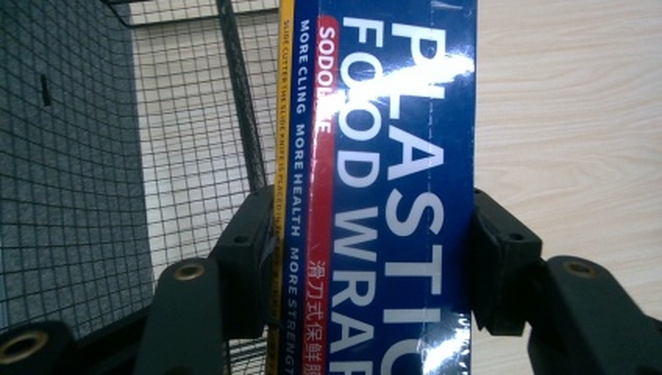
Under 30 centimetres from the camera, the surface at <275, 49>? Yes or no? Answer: No
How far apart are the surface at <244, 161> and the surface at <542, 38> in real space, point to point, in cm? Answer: 39.6 centimetres
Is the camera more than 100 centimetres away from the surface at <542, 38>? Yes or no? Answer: No
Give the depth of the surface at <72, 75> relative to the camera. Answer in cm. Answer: 100.1 centimetres
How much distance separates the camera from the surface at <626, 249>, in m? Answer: 0.394 metres
